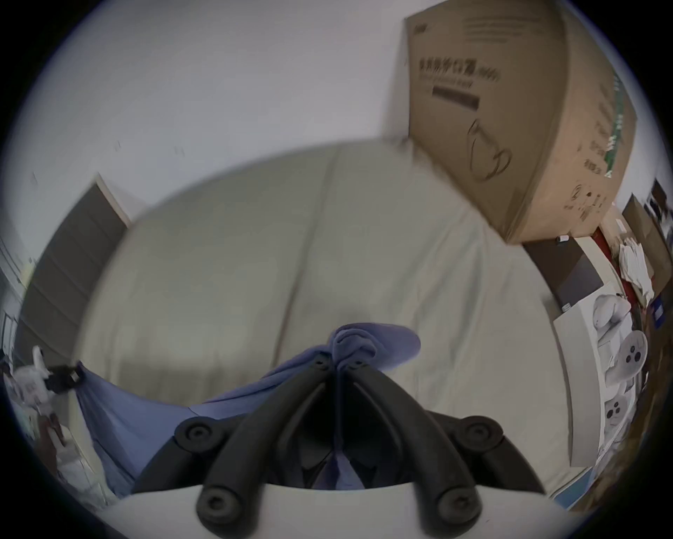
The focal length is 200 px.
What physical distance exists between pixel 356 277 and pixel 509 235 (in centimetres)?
30.4

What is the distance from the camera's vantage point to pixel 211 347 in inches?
9.50

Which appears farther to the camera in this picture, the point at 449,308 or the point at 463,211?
the point at 463,211

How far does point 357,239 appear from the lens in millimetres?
330

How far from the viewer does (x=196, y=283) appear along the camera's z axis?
31.9cm

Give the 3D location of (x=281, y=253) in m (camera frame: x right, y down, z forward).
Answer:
(-0.093, -0.028, 0.331)

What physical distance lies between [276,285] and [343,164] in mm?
408

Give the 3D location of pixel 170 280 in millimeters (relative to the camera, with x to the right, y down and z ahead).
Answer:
(-360, 23, 335)

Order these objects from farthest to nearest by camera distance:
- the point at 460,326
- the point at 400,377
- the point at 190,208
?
the point at 190,208, the point at 460,326, the point at 400,377

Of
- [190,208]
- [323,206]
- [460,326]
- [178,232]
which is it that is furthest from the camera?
[190,208]

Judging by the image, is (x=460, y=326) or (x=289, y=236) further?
(x=289, y=236)

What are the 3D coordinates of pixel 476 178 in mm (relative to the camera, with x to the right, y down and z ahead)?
(310, -202, 340)

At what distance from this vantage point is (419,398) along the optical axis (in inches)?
7.12

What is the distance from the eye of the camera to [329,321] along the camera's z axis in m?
0.251

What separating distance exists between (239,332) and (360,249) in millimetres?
222

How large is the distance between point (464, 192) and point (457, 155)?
9.9 cm

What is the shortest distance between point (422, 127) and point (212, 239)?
2.325ft

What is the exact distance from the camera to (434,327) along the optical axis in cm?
22.7

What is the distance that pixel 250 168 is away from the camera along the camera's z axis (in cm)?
61.4

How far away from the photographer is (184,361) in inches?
9.03

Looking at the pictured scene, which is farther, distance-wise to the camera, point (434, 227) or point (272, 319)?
point (434, 227)

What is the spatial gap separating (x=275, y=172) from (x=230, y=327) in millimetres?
481

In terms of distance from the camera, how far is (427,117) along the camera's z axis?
0.457 m
